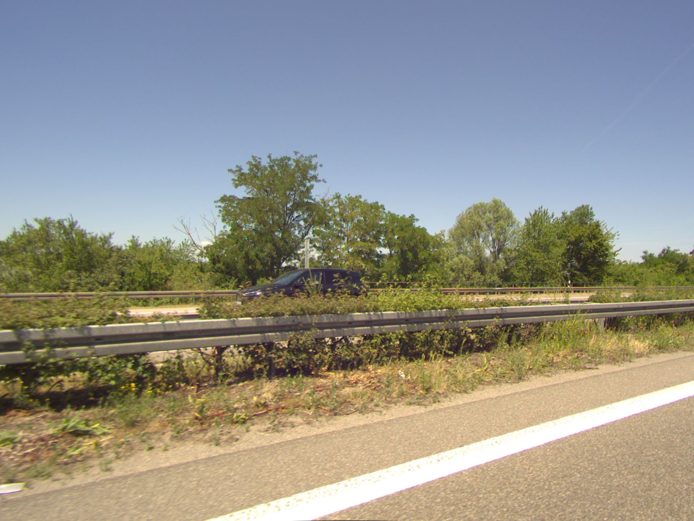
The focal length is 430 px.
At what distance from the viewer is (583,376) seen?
5.97 m

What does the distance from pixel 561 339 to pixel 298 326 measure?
516 cm

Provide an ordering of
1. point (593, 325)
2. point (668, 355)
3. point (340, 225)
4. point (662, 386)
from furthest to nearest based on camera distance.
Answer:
point (340, 225) → point (593, 325) → point (668, 355) → point (662, 386)

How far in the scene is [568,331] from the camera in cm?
849

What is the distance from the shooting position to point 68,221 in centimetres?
2425

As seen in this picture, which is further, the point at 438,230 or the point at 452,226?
the point at 452,226

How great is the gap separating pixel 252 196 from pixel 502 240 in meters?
35.1

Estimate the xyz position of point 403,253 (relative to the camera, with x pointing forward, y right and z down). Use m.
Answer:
(33.85, 4.45, -0.50)

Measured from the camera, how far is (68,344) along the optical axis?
4157mm

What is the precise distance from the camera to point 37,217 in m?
24.3

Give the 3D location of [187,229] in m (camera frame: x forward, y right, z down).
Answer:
(34.58, -12.91, -2.45)

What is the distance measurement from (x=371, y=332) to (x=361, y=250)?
3281 cm

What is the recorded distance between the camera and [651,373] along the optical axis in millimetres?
6196

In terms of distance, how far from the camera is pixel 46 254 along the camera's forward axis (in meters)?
22.9

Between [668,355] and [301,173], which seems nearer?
[668,355]

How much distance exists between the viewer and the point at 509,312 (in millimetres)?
7657

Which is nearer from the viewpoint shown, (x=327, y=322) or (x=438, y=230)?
(x=327, y=322)

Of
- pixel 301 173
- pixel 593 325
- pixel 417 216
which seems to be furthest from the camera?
pixel 417 216

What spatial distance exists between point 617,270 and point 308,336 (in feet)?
200

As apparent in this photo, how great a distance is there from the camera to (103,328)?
14.0ft

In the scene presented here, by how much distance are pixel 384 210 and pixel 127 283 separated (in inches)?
898

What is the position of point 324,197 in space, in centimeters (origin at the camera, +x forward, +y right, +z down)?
(3914, -205, -555)

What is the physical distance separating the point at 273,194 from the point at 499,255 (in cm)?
3293
